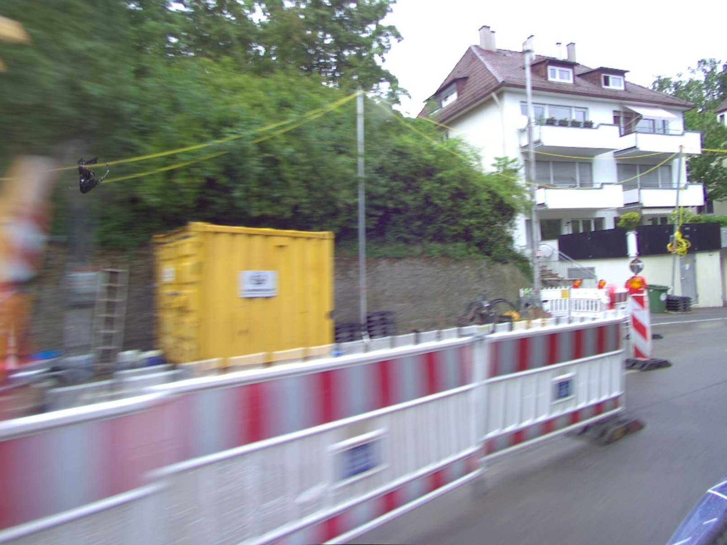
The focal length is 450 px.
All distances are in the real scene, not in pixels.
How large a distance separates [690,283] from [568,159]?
7.90 m

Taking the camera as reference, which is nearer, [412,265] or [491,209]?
[412,265]

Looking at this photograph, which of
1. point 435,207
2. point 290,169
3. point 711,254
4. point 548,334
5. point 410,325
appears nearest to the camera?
point 290,169

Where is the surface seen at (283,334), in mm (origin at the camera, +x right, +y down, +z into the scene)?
(-1315, 988, 7467)

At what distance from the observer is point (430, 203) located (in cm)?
1325

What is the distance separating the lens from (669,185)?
76.4ft

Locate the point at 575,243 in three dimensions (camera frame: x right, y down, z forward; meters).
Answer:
(9.33, -1.22, 19.93)

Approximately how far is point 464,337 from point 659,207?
685 inches

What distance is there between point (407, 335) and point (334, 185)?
3.89 meters

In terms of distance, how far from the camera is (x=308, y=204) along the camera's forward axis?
10.6 meters

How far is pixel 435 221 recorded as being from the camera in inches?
538

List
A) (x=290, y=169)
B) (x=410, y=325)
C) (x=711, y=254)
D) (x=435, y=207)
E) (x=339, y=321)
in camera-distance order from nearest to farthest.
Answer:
(x=290, y=169) < (x=339, y=321) < (x=410, y=325) < (x=435, y=207) < (x=711, y=254)

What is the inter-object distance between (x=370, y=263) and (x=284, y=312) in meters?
4.74

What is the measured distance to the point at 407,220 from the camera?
12935 mm

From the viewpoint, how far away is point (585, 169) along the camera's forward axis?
23.1m

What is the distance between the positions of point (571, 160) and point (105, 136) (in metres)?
23.4

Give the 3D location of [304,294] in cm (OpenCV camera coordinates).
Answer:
(-100, 37, 770)

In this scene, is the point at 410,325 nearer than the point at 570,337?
No

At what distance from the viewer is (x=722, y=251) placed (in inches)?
837

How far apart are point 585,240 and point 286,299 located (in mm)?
16129

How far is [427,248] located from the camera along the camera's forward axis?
1319cm

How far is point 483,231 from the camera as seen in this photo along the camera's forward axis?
14.1 meters
